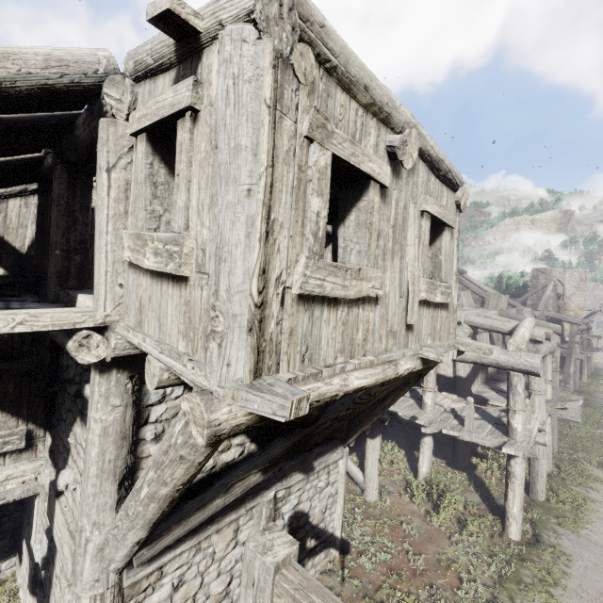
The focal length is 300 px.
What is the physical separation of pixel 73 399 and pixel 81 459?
0.81 metres

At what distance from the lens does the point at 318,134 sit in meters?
2.43

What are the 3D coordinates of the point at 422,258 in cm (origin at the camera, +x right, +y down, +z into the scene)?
(171, -60, 425)

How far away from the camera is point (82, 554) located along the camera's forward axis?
134 inches

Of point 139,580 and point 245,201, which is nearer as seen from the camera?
point 245,201

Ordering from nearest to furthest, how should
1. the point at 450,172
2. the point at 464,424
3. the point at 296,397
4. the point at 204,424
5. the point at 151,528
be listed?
the point at 204,424 < the point at 296,397 < the point at 151,528 < the point at 450,172 < the point at 464,424

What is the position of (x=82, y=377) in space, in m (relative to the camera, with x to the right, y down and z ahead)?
(-2.92, 1.01, 4.02)

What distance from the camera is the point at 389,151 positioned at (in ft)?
10.9

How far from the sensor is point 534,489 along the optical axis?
9617 mm

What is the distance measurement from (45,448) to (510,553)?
1050cm

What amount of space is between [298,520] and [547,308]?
32800 mm

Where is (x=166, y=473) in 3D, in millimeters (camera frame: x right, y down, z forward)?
(-1083, 1377, 2414)

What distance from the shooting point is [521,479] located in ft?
26.5

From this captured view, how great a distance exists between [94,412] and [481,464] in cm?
1285

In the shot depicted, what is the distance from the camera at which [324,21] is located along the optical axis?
2.36m

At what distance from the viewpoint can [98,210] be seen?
10.9 ft

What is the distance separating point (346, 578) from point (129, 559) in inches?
217

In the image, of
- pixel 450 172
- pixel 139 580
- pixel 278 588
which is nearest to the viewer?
pixel 278 588

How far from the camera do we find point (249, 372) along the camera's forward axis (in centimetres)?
205

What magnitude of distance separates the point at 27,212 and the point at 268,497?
926 cm

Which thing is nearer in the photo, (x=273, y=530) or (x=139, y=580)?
(x=273, y=530)

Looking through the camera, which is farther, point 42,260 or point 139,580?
point 42,260

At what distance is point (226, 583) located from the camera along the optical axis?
478 centimetres
